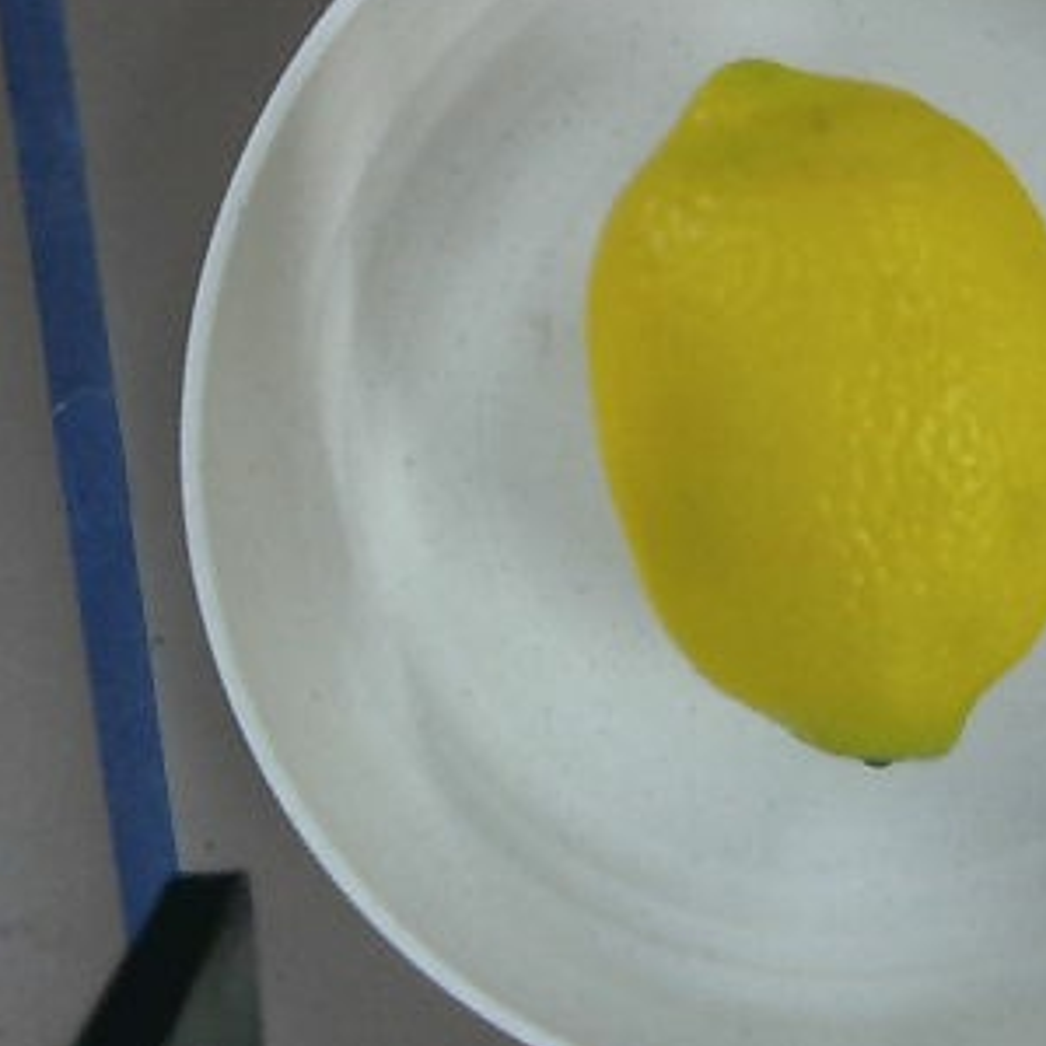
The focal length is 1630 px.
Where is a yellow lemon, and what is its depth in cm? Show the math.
Position in the image: (841, 365)
Edges: (841, 82), (841, 753)
Apparent size = 753 - 82 = 671 px
Real size: about 8.5 cm
Distance = focal length * real size / apparent size = 1630 * 8.5 / 671 = 20.6 cm
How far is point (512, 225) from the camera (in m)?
0.246
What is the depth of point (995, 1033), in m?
0.243
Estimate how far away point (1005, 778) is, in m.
0.255
